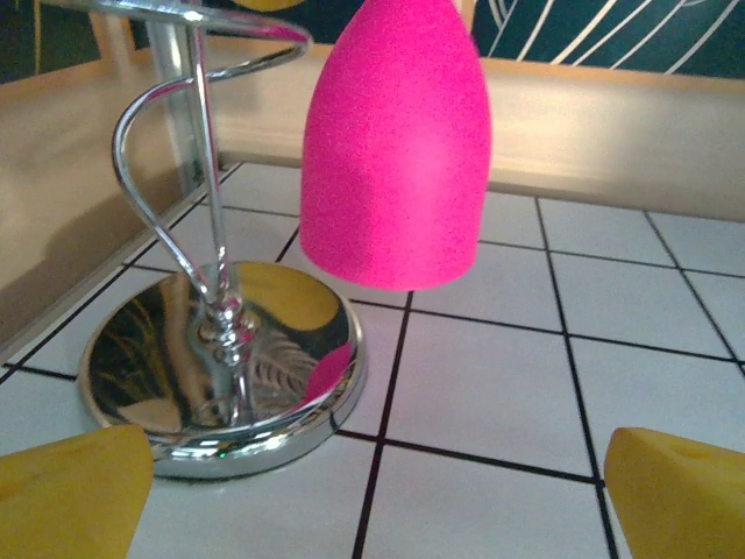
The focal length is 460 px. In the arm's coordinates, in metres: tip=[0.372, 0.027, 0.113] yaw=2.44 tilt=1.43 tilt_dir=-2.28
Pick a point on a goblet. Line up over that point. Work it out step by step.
Goblet: at (396, 140)
Spot straight below the gripper: below the image
Offset right in the image: about 0.006 m
Offset up in the image: about 0.101 m
Image right, in the arm's axes = (cos(yaw), sin(yaw)) = (cos(2.44), sin(2.44)) = (-0.764, 0.645)
Image up, in the arm's axes = (-sin(yaw), cos(yaw)) = (-0.645, -0.764)
Move = offset right * image right + offset up * image up = 0.006 * (-0.764, 0.645) + 0.101 * (-0.645, -0.764) = (-0.070, -0.073) m
Goal = tip + move = (0.372, 0.027) + (-0.070, -0.073) = (0.302, -0.046) m
Distance to move = sqrt((-0.070)^2 + (-0.073)^2) = 0.101 m
Already lined up (within 0.02 m)? 0.101 >= 0.02, so no
